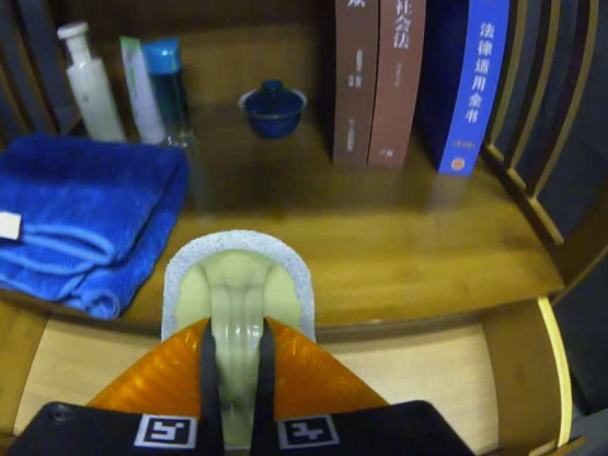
Of point (x=218, y=57) and point (x=227, y=303), which sits deeper in the scene? Point (x=218, y=57).
Say which is more distant from the camera: point (x=98, y=299) or point (x=174, y=400). Point (x=98, y=299).
Depth check: which is nearer the camera, point (x=339, y=326) or point (x=71, y=93)? Point (x=339, y=326).
Estimate the distance that separates point (x=146, y=115) and point (x=98, y=299). Give it in mm. A rough figure will do. 263 mm.
